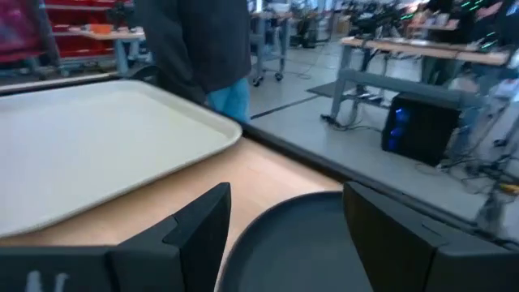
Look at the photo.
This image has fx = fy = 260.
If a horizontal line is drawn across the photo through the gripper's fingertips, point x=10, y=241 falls below it.
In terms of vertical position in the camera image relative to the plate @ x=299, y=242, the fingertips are further up.
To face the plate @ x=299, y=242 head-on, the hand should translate 0.026 metres right and 0.115 metres down.
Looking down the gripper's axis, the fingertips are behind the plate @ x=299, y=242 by 0.103 metres.
